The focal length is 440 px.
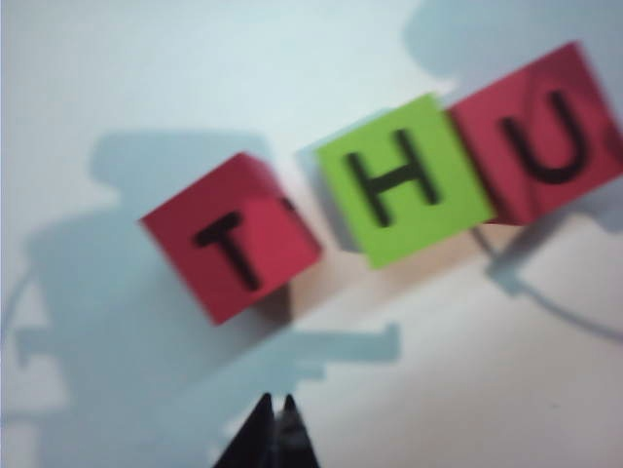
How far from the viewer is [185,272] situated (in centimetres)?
17.1

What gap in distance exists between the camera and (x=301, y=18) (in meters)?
0.211

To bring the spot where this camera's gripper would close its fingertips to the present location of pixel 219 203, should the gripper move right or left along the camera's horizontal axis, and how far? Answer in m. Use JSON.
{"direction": "left", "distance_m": 0.029}

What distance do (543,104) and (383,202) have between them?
0.067m

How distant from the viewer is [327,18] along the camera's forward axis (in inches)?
8.30

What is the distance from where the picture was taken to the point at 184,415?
22.8 centimetres

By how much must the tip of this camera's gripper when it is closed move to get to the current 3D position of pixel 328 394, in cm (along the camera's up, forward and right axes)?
(-4.2, 12.8, 1.4)

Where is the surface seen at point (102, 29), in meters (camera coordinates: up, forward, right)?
(0.100, 0.217, -0.106)

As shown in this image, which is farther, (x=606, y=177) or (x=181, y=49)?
(x=181, y=49)

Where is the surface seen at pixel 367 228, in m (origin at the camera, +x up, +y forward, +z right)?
(0.002, 0.167, 0.018)

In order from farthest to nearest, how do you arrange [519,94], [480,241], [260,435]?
[480,241]
[519,94]
[260,435]

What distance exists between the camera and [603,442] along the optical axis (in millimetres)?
217

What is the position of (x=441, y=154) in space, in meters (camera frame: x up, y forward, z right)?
(0.030, 0.163, 0.045)

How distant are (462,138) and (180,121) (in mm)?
134

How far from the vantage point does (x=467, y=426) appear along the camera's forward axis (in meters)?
0.220

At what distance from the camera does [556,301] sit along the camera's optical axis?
214 mm

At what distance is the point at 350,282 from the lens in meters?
0.219

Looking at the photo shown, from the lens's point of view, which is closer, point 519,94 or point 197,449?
point 519,94

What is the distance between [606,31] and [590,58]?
0.048ft

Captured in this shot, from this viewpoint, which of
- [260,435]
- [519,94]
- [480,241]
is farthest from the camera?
[480,241]

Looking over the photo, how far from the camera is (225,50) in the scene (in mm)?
214

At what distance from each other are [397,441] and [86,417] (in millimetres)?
161

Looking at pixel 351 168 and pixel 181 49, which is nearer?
pixel 351 168

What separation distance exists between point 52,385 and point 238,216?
15.1cm

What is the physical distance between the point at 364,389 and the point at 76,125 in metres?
0.195

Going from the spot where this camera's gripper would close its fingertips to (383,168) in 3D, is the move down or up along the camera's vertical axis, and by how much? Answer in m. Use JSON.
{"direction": "up", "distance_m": 0.063}

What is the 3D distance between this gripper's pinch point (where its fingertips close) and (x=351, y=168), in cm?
9.7
